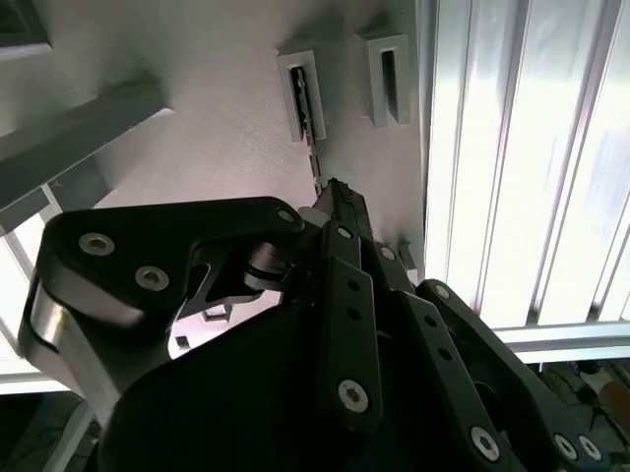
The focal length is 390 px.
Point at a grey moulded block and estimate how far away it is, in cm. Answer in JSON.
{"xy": [386, 49], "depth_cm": 14.9}
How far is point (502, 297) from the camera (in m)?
0.248
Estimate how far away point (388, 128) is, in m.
0.188
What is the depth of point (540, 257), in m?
0.232
